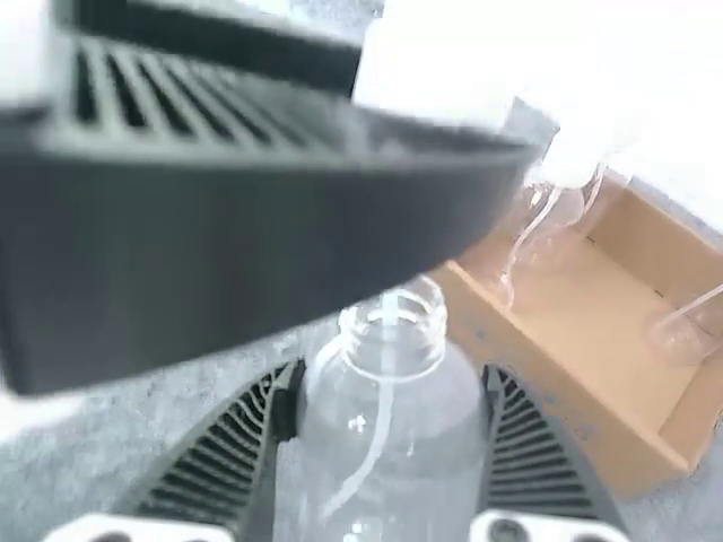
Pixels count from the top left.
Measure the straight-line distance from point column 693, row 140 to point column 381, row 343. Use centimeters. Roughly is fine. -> About 42 centimeters, straight-line.
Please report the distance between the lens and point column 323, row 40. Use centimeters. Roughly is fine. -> Around 8 centimeters.
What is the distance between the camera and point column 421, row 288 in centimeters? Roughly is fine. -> The camera is 9 centimeters from point column 421, row 288.
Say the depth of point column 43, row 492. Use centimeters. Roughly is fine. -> About 22 centimeters.
